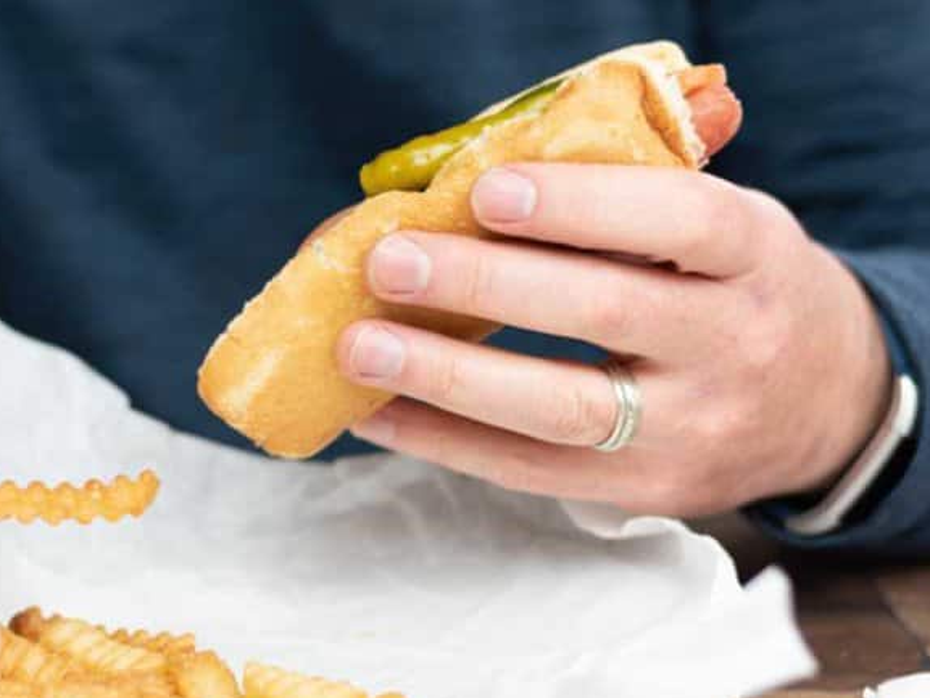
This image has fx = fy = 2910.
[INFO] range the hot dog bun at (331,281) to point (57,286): 31.0 cm.
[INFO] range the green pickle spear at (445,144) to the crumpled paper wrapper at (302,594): 12.5 cm.
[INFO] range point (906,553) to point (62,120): 33.0 cm.
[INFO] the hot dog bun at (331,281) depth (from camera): 68.7 cm.
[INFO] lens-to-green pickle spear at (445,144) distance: 69.0 cm.
